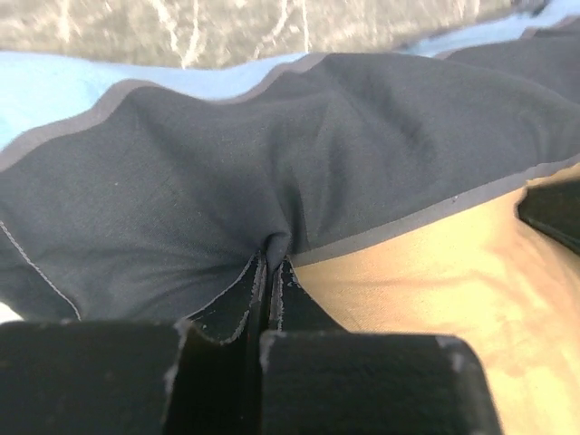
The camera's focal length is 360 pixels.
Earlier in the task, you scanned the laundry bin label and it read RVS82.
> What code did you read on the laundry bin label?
RVS82
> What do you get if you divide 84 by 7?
Dividing 84 by 7 gives 12.
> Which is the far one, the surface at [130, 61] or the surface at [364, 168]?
surface at [130, 61]
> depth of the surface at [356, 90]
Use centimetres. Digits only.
18.9
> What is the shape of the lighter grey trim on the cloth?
A long, narrow strip
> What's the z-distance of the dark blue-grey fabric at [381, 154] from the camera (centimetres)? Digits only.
17.1
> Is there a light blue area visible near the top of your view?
Yes, a light blue area is visible near the top.
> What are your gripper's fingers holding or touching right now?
They are pinching a piece of dark grey fabric.
